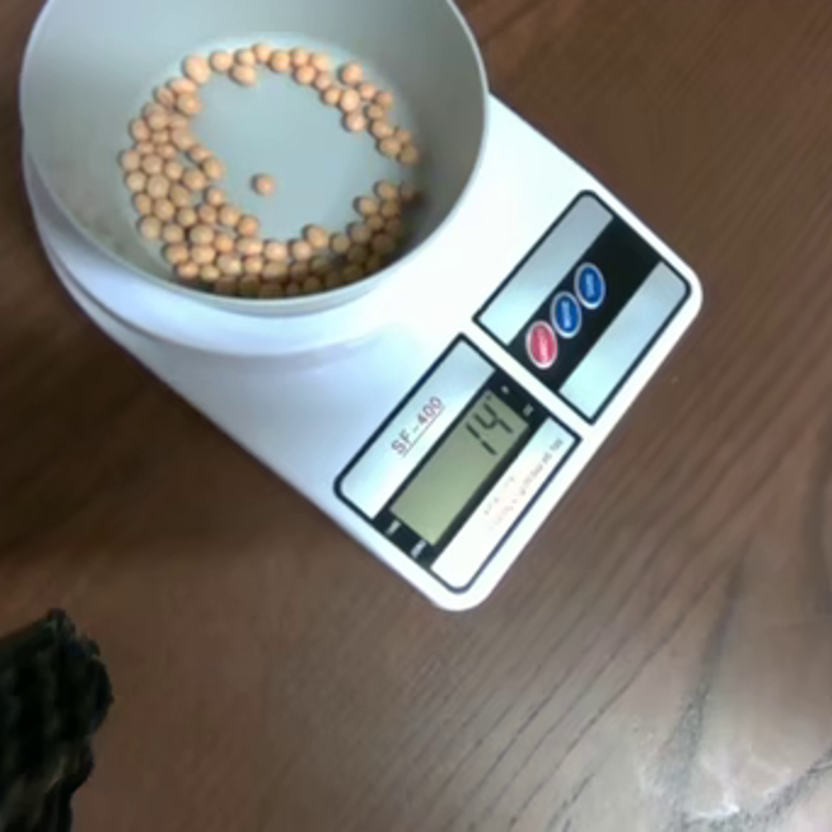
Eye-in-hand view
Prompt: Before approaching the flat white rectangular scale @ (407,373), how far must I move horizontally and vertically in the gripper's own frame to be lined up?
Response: Left by 2.6 cm, down by 3.7 cm

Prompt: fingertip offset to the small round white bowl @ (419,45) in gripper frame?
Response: Left by 2.0 cm, up by 6.2 cm, forward by 19.0 cm

